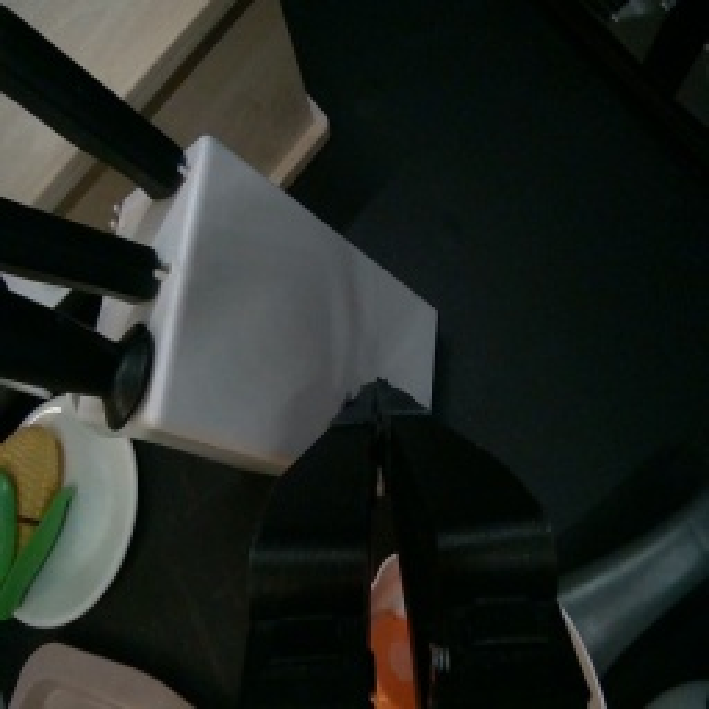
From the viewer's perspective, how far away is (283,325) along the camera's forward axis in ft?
0.447

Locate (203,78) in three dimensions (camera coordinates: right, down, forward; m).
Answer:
(-0.066, -0.088, 0.185)

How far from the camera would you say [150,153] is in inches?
4.47

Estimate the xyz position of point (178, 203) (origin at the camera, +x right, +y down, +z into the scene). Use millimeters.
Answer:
(-49, -31, 119)

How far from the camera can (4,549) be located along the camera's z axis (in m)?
0.209

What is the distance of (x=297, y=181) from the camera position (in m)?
0.260

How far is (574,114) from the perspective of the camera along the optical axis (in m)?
0.241

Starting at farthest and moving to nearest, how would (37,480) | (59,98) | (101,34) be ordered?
1. (37,480)
2. (101,34)
3. (59,98)

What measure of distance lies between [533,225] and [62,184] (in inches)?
8.53

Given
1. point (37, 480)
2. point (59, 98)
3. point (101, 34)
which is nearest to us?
point (59, 98)

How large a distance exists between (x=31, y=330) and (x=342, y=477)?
7.2 centimetres

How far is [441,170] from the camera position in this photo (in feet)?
0.810

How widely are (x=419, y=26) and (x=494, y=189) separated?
0.330 feet

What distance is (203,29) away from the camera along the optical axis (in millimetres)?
170

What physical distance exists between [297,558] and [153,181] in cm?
8.8

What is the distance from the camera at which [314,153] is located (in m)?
0.258

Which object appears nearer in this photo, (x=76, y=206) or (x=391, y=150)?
(x=76, y=206)

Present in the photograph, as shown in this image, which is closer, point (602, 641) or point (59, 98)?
point (59, 98)

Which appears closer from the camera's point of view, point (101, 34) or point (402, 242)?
point (101, 34)

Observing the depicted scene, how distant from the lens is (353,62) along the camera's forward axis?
0.275m

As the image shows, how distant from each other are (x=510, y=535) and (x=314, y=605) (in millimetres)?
34

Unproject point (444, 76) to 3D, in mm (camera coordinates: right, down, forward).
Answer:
(53, -125, 262)

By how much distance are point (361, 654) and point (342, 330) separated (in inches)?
3.82
